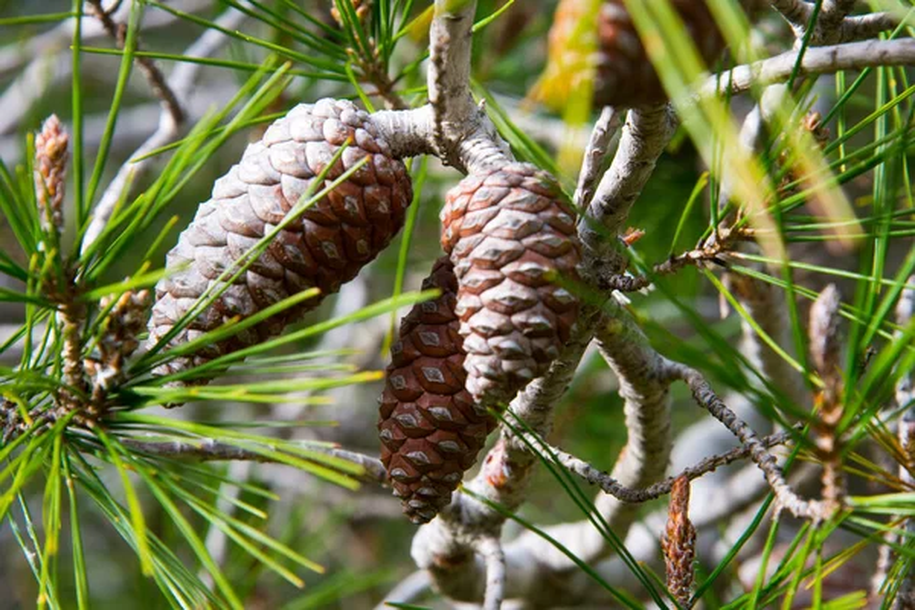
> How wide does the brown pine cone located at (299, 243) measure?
4.2 cm
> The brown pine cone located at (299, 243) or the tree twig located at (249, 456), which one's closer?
the brown pine cone
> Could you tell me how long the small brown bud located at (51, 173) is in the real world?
2.9 cm
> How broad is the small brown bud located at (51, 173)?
0.8 cm
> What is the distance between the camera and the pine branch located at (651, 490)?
37.7 cm
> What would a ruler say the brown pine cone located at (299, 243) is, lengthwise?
8.6 cm
